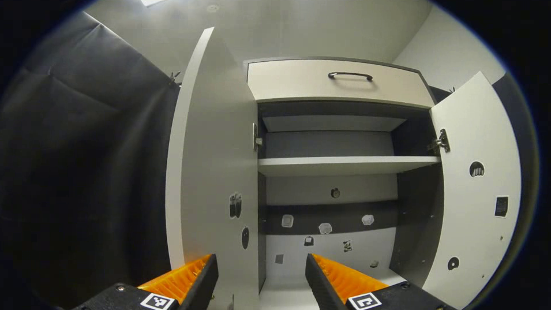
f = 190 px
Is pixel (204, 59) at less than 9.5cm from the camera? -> nope
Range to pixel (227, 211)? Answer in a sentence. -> The depth is 22.4cm.
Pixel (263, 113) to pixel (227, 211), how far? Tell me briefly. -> Around 39.6cm, point to point.
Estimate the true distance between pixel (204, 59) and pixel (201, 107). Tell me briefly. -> Straight line: 6.7cm.
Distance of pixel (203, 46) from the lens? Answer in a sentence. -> It's roughly 16.7cm from the lens.
